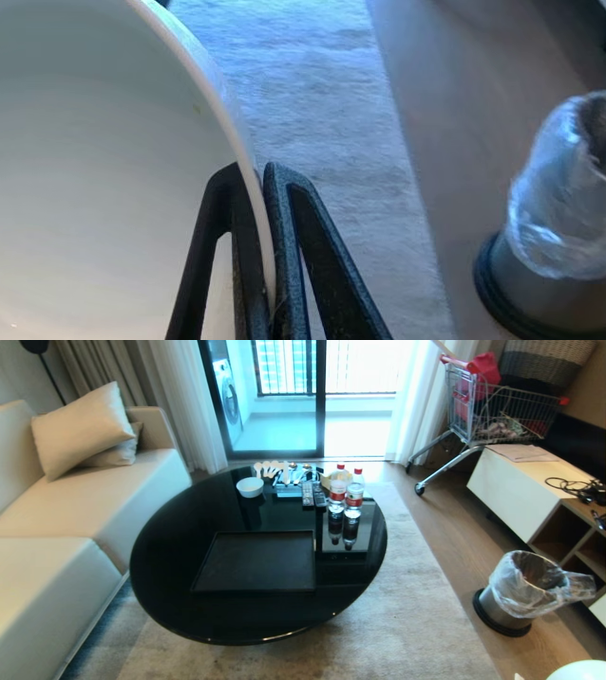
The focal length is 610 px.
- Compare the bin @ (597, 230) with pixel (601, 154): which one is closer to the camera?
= bin @ (597, 230)
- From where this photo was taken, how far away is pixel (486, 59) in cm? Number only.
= 148.7
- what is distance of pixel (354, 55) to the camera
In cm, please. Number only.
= 143.4
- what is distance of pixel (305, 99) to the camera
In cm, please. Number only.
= 130.0
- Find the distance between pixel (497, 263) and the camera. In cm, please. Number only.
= 99.0
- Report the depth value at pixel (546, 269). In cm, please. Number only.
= 75.9
